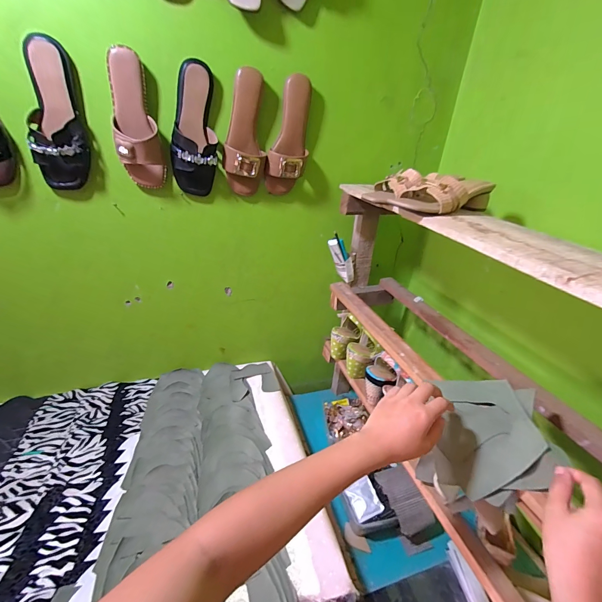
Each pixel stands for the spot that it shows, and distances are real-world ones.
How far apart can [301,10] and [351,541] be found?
3.783 feet

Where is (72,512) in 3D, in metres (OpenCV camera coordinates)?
(-0.450, 0.416, 0.623)

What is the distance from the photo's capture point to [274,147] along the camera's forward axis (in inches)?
29.90

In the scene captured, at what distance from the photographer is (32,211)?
0.741 meters

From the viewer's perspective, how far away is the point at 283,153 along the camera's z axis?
771 mm

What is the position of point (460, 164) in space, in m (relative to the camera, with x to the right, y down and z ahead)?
(0.424, -0.364, 0.843)

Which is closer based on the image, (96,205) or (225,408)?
(96,205)

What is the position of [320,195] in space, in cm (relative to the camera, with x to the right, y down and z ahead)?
(5.2, -28.7, 85.8)

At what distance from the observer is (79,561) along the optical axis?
555mm

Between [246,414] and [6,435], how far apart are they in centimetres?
56.9

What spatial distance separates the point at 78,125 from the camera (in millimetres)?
633

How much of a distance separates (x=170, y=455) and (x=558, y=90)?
1.144 meters

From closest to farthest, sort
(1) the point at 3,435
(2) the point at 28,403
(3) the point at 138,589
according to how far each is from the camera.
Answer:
(3) the point at 138,589
(1) the point at 3,435
(2) the point at 28,403

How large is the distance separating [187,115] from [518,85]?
0.731 metres

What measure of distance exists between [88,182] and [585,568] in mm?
963

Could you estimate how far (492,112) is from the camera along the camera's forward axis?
761 mm

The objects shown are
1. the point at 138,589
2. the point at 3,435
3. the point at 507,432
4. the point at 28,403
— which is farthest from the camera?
the point at 28,403

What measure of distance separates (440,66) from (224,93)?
55.2 cm

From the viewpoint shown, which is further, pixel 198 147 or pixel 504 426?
pixel 198 147

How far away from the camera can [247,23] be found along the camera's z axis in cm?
65.3

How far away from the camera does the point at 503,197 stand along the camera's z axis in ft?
2.501

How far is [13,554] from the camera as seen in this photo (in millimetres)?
557

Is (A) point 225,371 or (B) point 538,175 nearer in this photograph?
(B) point 538,175
